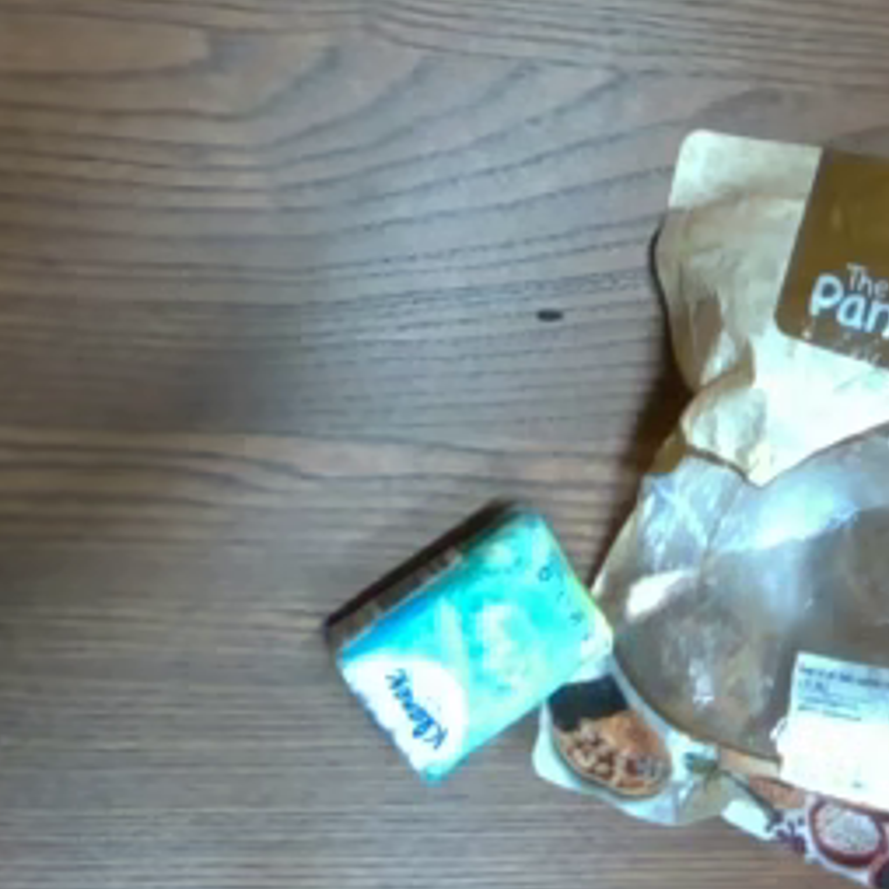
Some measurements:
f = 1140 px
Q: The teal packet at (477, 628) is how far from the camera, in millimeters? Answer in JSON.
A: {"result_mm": 342}
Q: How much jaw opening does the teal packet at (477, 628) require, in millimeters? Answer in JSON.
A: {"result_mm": 73}
